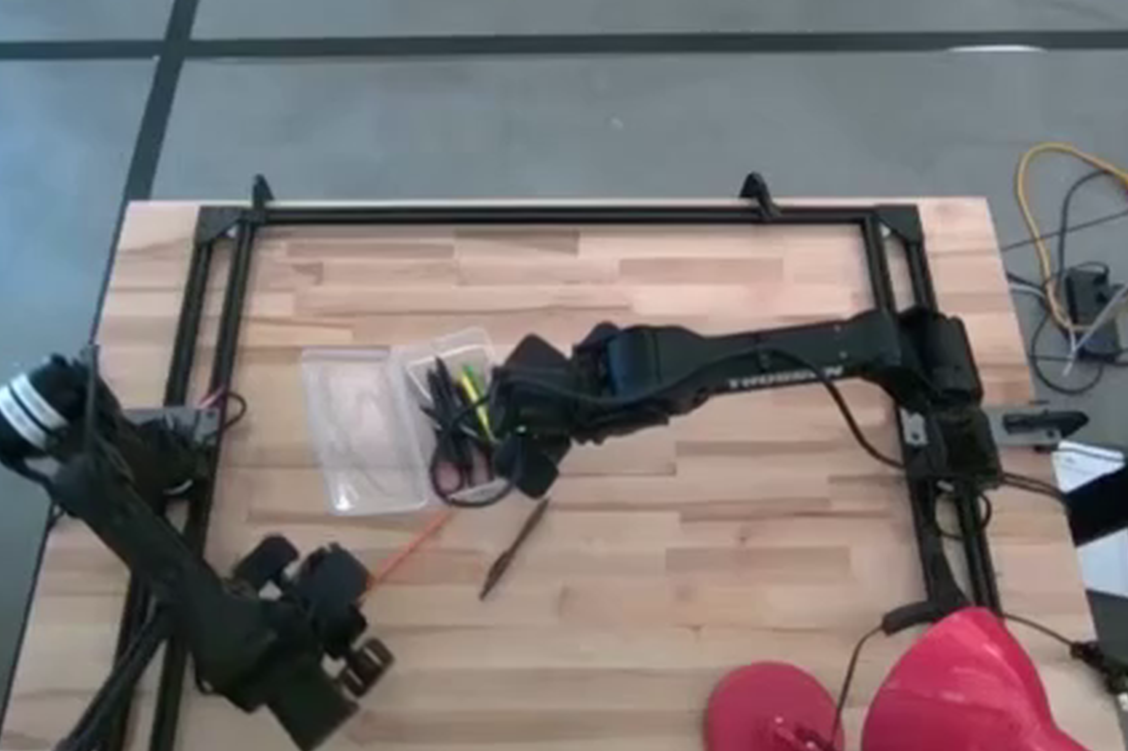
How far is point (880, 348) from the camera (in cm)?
64.9
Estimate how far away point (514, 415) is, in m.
0.70
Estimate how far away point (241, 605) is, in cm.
67.8
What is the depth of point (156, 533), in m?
0.65
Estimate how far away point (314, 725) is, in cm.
71.8
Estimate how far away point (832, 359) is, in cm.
65.4
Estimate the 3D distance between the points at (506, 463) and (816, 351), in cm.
30.5
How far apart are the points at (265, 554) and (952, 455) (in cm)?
71.6
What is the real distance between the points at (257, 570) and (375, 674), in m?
0.16
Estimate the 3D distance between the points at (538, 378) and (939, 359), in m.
0.33
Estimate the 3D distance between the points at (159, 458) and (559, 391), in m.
0.46
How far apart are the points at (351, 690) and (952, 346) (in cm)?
64.0
